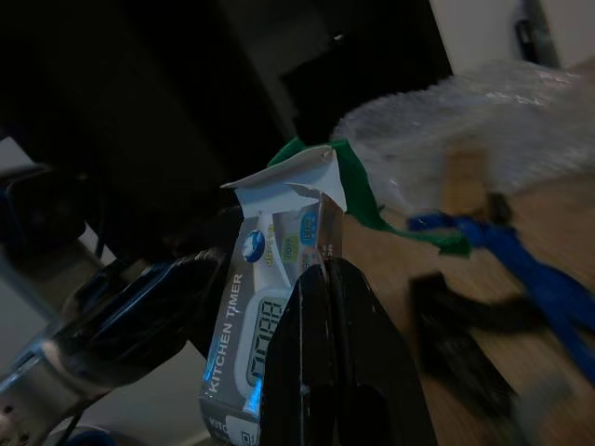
What's the length of the vector from point (26, 265) to point (6, 415) (mm)?
About 89 mm, straight-line.
In the actual world, point (70, 297) is how far from the package seen at (265, 321) (mm)?
That's roughly 159 mm.
How far away from the viewer does point (227, 356) sit (mm)?
It's roughly 131 mm from the lens.
which is nearer, point (52, 272) or the package seen at (265, 321)
The package seen at (265, 321) is the nearer one.
